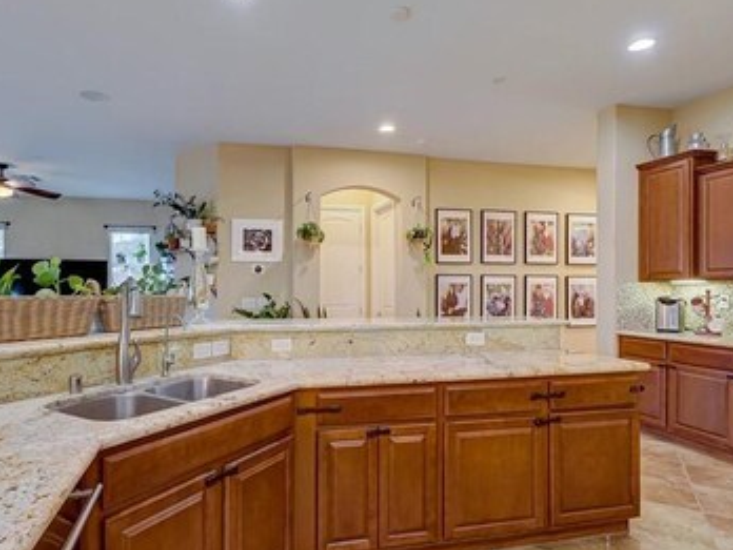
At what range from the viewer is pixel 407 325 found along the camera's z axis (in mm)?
3017

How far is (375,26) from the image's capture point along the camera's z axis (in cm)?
321

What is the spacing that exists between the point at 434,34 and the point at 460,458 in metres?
2.57

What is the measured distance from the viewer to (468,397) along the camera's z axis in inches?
92.7

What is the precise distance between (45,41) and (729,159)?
4975 millimetres

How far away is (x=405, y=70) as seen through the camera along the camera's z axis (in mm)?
3885

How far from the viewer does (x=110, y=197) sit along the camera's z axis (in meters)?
8.76

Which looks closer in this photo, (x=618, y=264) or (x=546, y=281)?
(x=618, y=264)

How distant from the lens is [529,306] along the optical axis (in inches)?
265

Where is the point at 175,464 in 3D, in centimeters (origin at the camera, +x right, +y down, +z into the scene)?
(-60, 59, 150)

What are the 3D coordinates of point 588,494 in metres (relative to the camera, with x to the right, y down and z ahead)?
(1.07, 1.08, 2.54)

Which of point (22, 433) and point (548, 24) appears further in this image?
point (548, 24)

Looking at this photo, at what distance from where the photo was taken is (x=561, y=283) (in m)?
6.90

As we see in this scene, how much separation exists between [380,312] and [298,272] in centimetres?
132

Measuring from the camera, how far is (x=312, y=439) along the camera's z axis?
6.97 feet

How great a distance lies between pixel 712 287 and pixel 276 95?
4.03 meters

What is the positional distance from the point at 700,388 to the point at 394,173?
3668mm

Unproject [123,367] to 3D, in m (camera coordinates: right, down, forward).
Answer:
(-0.99, 0.38, 1.93)

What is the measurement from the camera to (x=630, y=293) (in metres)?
4.68

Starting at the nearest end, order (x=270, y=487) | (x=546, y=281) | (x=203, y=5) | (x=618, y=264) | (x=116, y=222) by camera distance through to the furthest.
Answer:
1. (x=270, y=487)
2. (x=203, y=5)
3. (x=618, y=264)
4. (x=546, y=281)
5. (x=116, y=222)

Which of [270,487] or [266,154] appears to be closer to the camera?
[270,487]

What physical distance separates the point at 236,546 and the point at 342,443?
60cm

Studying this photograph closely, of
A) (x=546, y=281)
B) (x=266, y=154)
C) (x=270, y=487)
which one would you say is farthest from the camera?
(x=546, y=281)
